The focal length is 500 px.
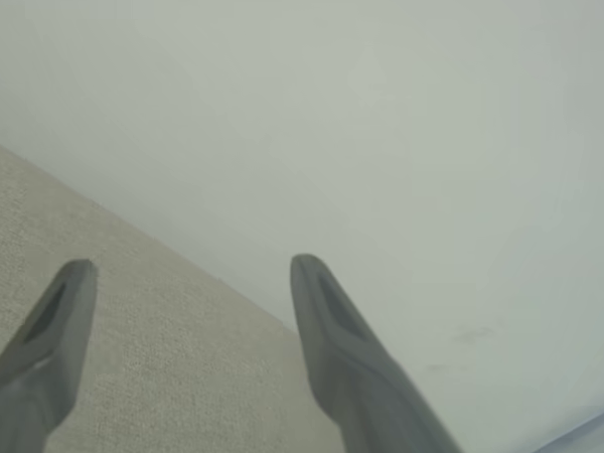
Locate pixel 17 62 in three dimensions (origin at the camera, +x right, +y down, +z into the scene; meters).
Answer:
(-0.298, -0.175, 0.481)

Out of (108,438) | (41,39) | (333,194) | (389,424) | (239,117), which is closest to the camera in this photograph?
(389,424)

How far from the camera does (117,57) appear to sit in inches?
20.13

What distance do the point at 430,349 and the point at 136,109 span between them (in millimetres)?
672

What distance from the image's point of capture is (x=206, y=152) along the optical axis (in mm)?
600

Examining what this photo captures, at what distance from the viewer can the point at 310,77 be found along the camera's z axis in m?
0.590

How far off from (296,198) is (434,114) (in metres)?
0.204

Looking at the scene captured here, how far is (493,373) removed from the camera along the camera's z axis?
1030 millimetres

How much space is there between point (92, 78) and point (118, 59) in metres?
0.035

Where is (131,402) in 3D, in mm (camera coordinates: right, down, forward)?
(-98, 102, 271)

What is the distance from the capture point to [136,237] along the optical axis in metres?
0.432

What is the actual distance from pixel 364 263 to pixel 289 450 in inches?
17.13

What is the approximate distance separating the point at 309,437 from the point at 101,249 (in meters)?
0.224

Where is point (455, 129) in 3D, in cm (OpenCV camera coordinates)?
(19.7, -12.7, 69.2)

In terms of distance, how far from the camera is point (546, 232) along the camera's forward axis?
0.848m

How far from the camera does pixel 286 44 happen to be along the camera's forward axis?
562 millimetres

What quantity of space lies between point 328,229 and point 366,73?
0.217 m

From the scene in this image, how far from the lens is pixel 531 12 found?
635mm

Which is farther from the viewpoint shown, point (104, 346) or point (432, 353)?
point (432, 353)

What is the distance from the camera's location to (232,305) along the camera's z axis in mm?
472

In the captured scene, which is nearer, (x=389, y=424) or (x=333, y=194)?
(x=389, y=424)

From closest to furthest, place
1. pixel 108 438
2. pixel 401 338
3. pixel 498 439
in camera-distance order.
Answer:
1. pixel 108 438
2. pixel 401 338
3. pixel 498 439

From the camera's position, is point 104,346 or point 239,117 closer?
point 104,346
